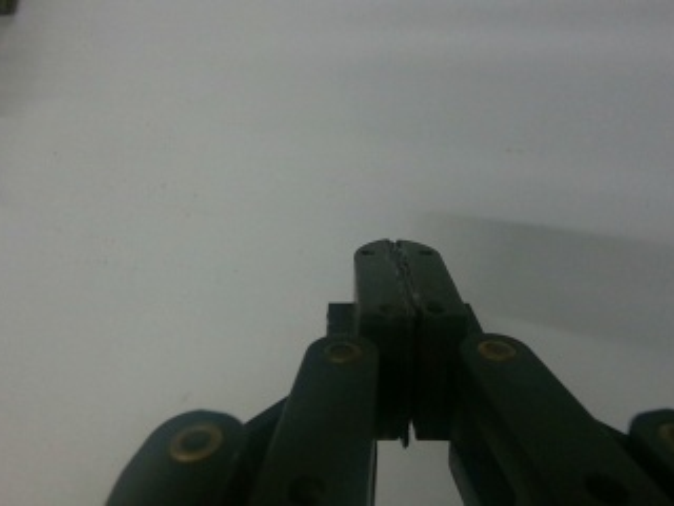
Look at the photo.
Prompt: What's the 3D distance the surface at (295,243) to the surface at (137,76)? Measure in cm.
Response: 10.2 centimetres.

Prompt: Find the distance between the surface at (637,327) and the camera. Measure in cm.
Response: 11.0 centimetres.

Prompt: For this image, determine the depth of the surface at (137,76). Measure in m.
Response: 0.187 metres.

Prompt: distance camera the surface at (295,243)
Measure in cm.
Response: 15.0 centimetres.

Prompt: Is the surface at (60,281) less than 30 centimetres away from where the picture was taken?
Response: Yep.

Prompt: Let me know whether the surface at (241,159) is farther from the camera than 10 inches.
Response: Nope.

